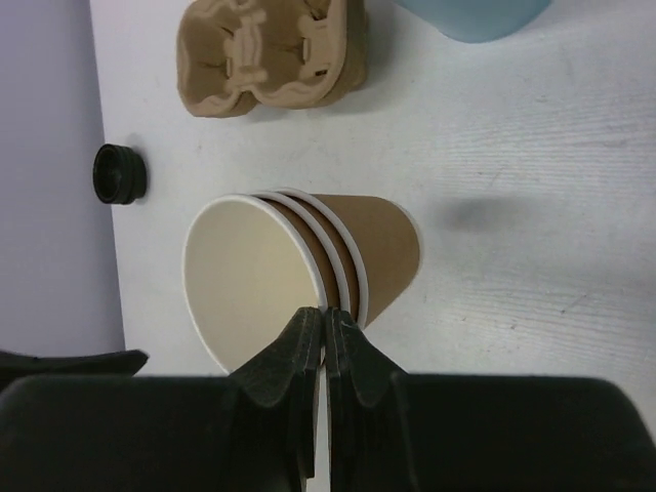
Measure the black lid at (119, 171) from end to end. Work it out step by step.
Real size ~ 8.3 cm
Endpoints: (119, 146), (119, 203)
Size in pixels = 203 - 146 = 57 px
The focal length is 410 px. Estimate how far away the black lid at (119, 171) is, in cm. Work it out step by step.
Depth = focal length * real size / size in pixels = 410 * 8.3 / 57 = 59.7 cm
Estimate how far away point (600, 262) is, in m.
0.253
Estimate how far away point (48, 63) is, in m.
0.672
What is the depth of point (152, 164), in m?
0.600
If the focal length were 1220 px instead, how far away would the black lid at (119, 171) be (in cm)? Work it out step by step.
Depth = focal length * real size / size in pixels = 1220 * 8.3 / 57 = 177.6 cm
